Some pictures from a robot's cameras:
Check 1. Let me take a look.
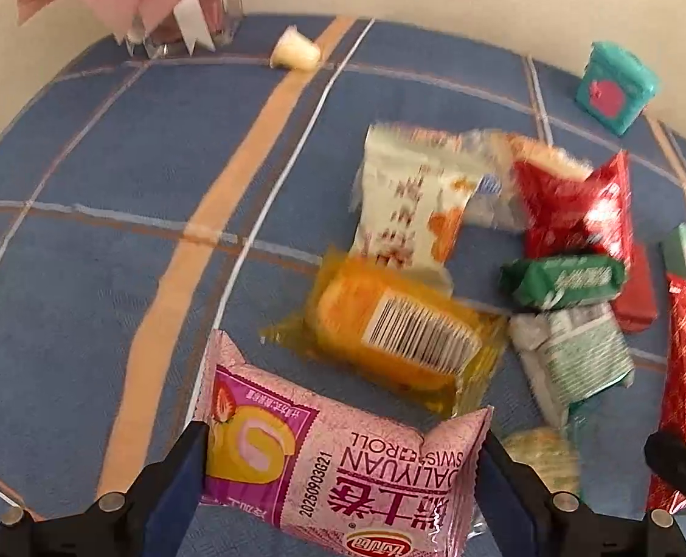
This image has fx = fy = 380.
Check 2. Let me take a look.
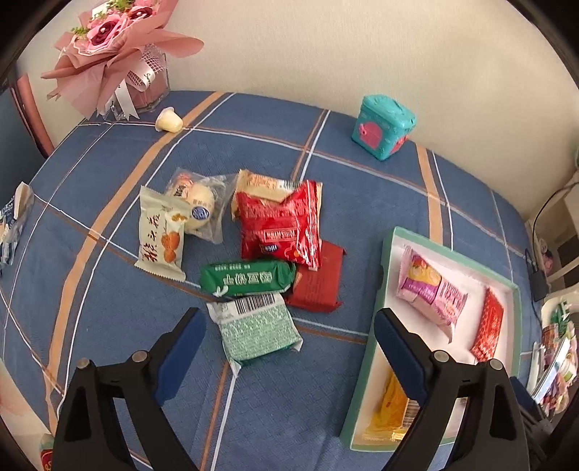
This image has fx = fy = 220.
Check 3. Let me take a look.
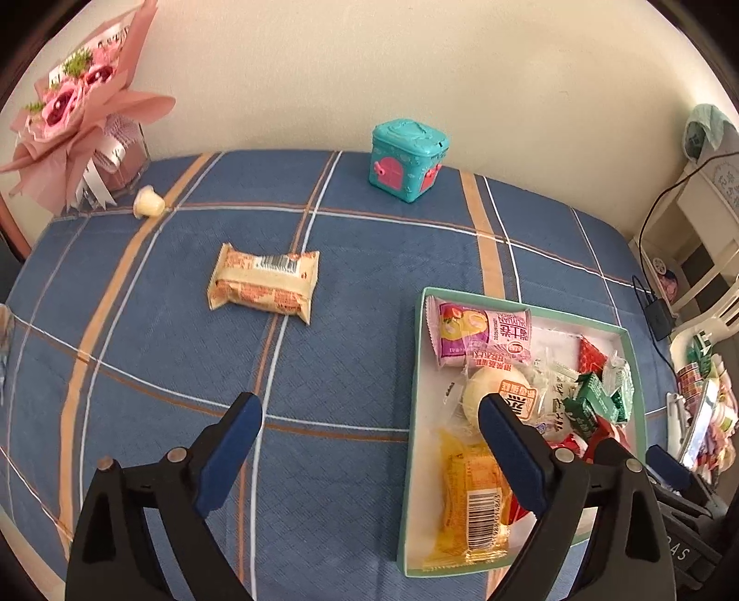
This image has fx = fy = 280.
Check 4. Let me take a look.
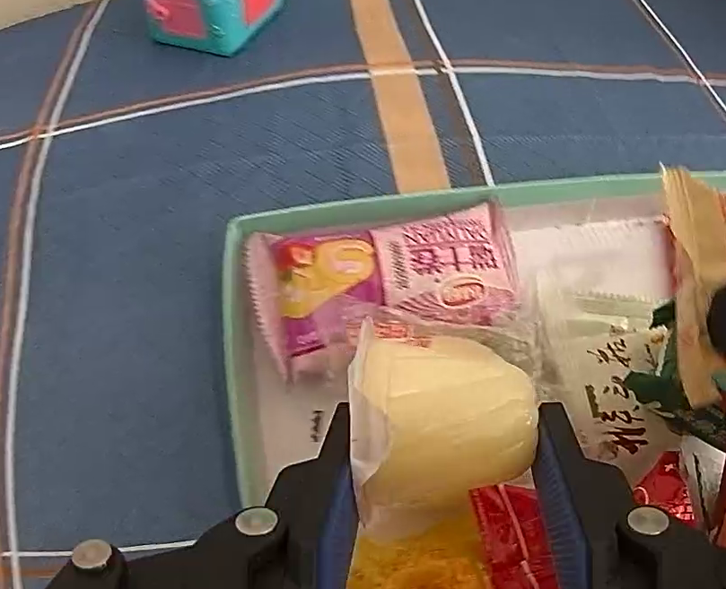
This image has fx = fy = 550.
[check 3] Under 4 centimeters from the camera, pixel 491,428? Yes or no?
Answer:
No
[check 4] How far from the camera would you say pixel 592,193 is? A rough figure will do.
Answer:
Depth: 24 centimeters.
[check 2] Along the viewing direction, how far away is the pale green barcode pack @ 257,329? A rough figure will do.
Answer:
The camera is 17 centimeters from the pale green barcode pack @ 257,329.
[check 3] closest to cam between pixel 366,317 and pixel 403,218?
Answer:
Pixel 366,317 is the nearer one.
